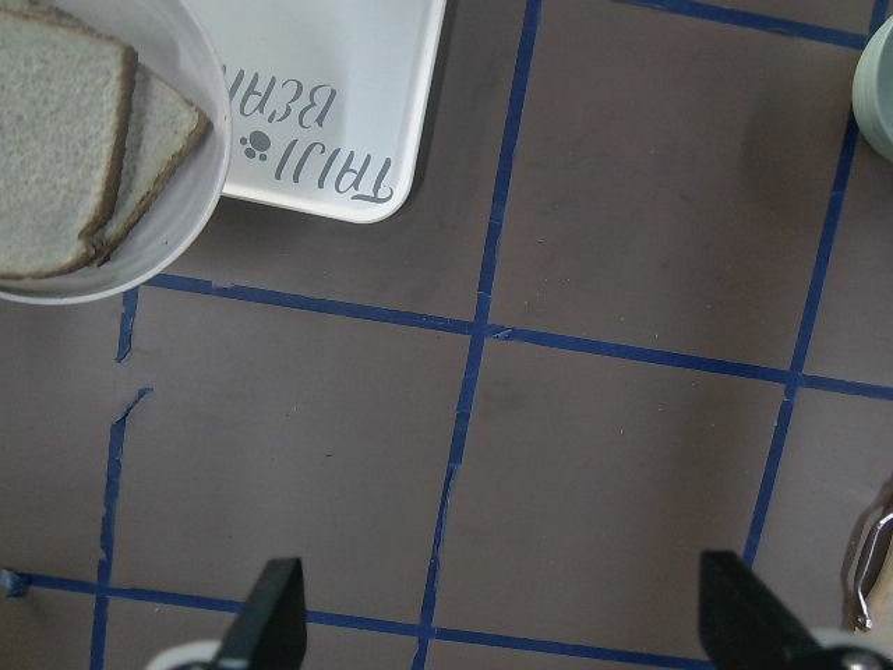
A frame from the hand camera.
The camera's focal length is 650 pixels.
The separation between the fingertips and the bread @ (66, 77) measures 31.3 cm.
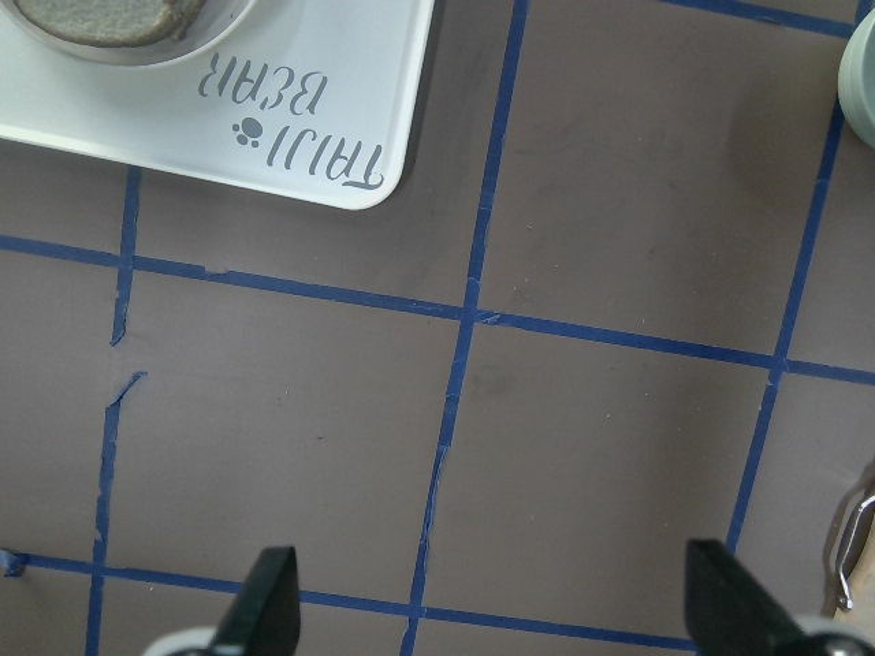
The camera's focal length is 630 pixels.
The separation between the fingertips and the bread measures 41.2 cm.
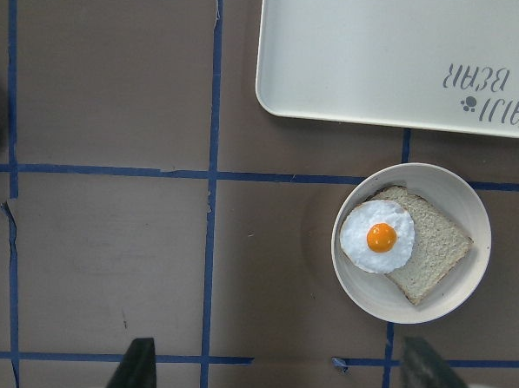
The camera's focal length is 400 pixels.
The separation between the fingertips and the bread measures 41.3 cm.
